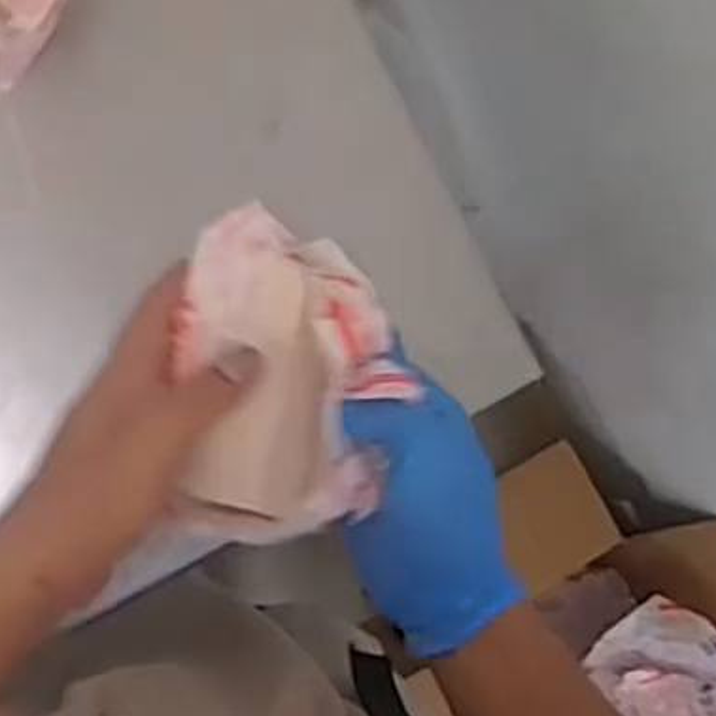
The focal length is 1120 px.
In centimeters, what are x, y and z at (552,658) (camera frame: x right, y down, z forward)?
(8.1, 12.7, 47.5)

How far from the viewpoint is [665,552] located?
1.198 m

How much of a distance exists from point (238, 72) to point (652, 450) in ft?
2.404

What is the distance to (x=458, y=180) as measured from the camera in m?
1.256

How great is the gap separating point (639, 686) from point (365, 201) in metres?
0.786

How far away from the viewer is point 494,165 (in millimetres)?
1208

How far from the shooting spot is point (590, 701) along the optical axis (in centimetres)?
47.6

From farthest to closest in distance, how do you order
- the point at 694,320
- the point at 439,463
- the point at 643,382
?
the point at 643,382
the point at 694,320
the point at 439,463

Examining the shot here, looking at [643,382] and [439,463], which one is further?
[643,382]

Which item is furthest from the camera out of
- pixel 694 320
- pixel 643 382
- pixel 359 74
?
pixel 643 382

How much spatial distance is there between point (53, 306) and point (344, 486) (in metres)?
0.187

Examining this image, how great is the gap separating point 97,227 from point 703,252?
54.7 cm

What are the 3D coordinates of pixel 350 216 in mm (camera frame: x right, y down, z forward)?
(-5, -74, 589)

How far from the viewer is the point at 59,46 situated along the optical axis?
0.578 metres

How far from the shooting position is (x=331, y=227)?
588 millimetres

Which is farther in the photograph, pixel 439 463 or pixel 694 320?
pixel 694 320

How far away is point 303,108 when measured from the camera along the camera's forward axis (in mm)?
590

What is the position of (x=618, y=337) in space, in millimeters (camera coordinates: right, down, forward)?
(249, -19, 1096)

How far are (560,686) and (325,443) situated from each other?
0.144 meters

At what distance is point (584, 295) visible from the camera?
3.607 ft

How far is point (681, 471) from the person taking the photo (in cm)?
113.6

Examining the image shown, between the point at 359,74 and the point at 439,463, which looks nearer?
the point at 439,463

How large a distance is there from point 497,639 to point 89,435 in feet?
0.637
